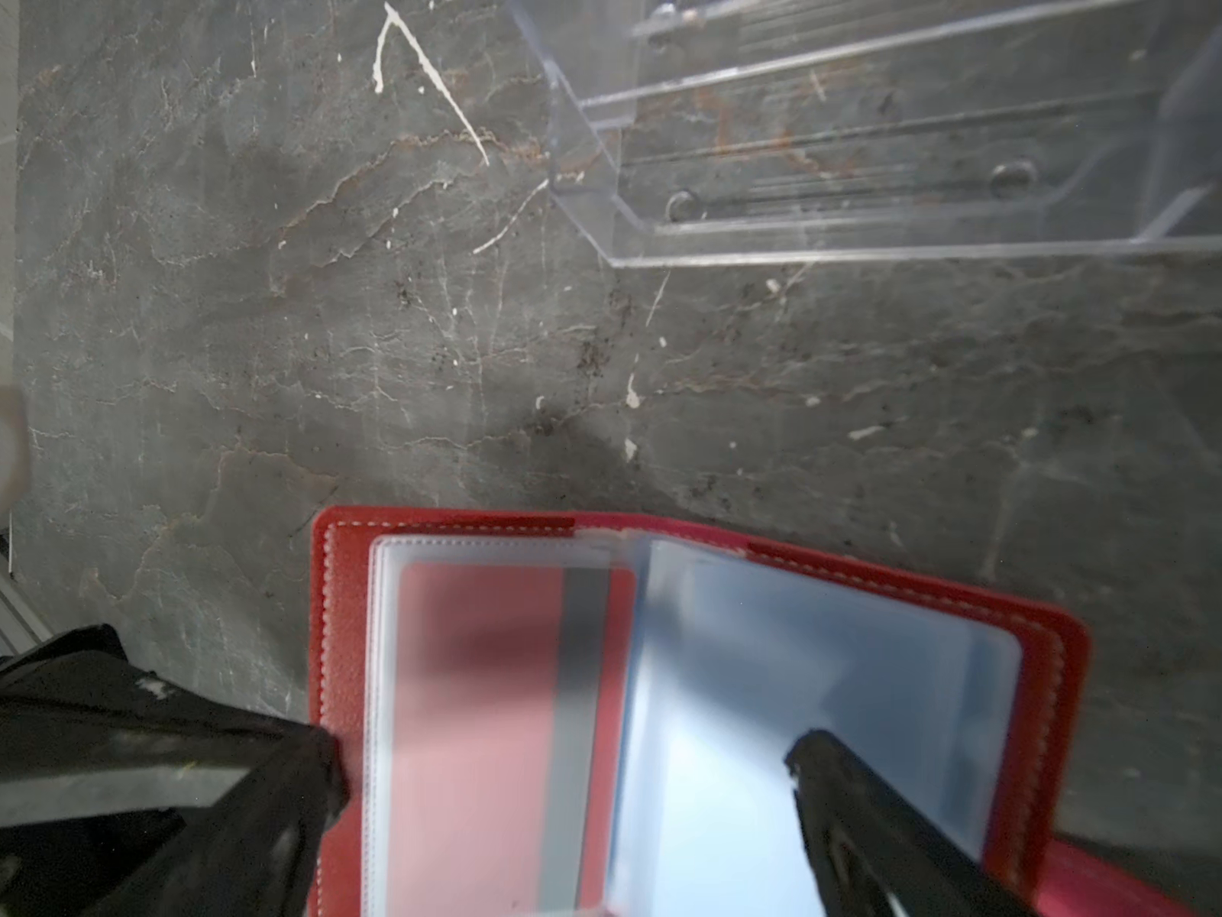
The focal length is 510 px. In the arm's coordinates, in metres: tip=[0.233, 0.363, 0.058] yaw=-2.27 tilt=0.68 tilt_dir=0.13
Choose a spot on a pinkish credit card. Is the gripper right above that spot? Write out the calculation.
Pinkish credit card: at (491, 715)
Going straight down, the gripper lands at: (629, 682)
Offset right in the image ≈ -0.022 m
Offset up in the image ≈ -0.003 m
Image right, in the arm's axes = (cos(yaw), sin(yaw)) = (cos(-2.27), sin(-2.27)) = (-0.644, -0.765)
Image up, in the arm's axes = (-sin(yaw), cos(yaw)) = (0.765, -0.644)
Move = offset right × image right + offset up × image up = -0.022 × (-0.644, -0.765) + (-0.003) × (0.765, -0.644) = (0.012, 0.019) m
New position = tip + move = (0.233, 0.363) + (0.012, 0.019) = (0.245, 0.382) m
Distance to move = √(0.012² + 0.019²) = 0.022 m
Lined up (within 0.02 m)? 0.022 ≥ 0.02, so no
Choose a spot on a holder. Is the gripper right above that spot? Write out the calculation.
Holder: at (1054, 682)
Going straight down, the gripper lands at: (629, 682)
Offset right in the image ≈ 0.077 m
Offset up in the image ≈ 0.014 m
Image right, in the arm's axes = (cos(yaw), sin(yaw)) = (cos(-2.27), sin(-2.27)) = (-0.644, -0.765)
Image up, in the arm's axes = (-sin(yaw), cos(yaw)) = (0.765, -0.644)
Move = offset right × image right + offset up × image up = 0.077 × (-0.644, -0.765) + 0.014 × (0.765, -0.644) = (-0.039, -0.068) m
New position = tip + move = (0.233, 0.363) + (-0.039, -0.068) = (0.194, 0.295) m
Distance to move = √((-0.039)² + (-0.068)²) = 0.078 m
Lined up (within 0.02 m)? 0.078 ≥ 0.02, so no
